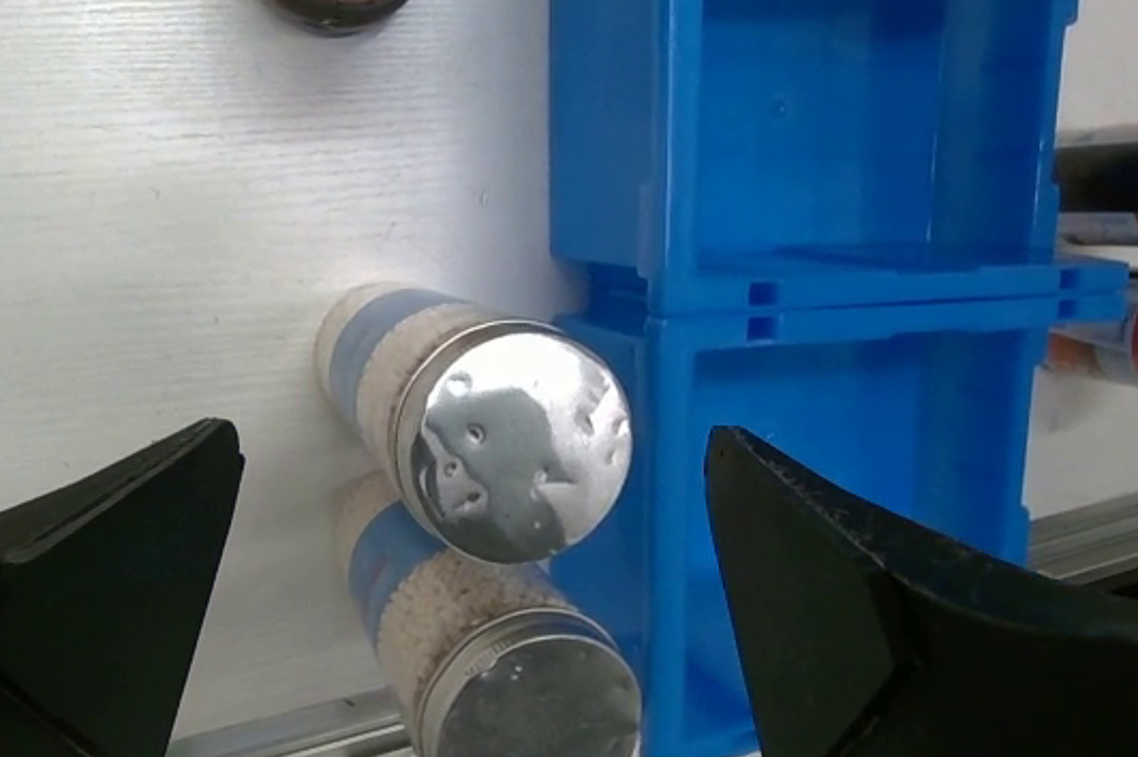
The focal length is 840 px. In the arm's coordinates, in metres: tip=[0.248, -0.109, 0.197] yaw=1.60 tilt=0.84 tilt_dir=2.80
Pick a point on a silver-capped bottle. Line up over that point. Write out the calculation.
Silver-capped bottle: at (497, 424)
Going straight down, the gripper lands at: (384, 389)
Error right in the image: about 0.021 m
Error up in the image: about -0.007 m
Image right, in the arm's axes = (cos(yaw), sin(yaw)) = (cos(1.60), sin(1.60)) = (-0.029, 1.000)
Image up, in the arm's axes = (-sin(yaw), cos(yaw)) = (-1.000, -0.029)
Move = error right * image right + error up * image up = 0.021 * (-0.029, 1.000) + (-0.007) * (-1.000, -0.029) = (0.006, 0.021) m
Goal = tip + move = (0.248, -0.109) + (0.006, 0.021) = (0.254, -0.088) m
Length of the move = sqrt(0.006^2 + 0.021^2) = 0.022 m
Lined up before the move (within 0.02 m)? 0.022 >= 0.02, so no
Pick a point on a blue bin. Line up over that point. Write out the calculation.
Blue bin: at (809, 20)
Going straight down, the gripper lands at: (384, 389)
Error right in the image: about 0.224 m
Error up in the image: about 0.136 m
Image right, in the arm's axes = (cos(yaw), sin(yaw)) = (cos(1.60), sin(1.60)) = (-0.029, 1.000)
Image up, in the arm's axes = (-sin(yaw), cos(yaw)) = (-1.000, -0.029)
Move = error right * image right + error up * image up = 0.224 * (-0.029, 1.000) + 0.136 * (-1.000, -0.029) = (-0.142, 0.220) m
Goal = tip + move = (0.248, -0.109) + (-0.142, 0.220) = (0.106, 0.111) m
Length of the move = sqrt((-0.142)^2 + 0.220^2) = 0.262 m
Lined up before the move (within 0.02 m)? 0.262 >= 0.02, so no
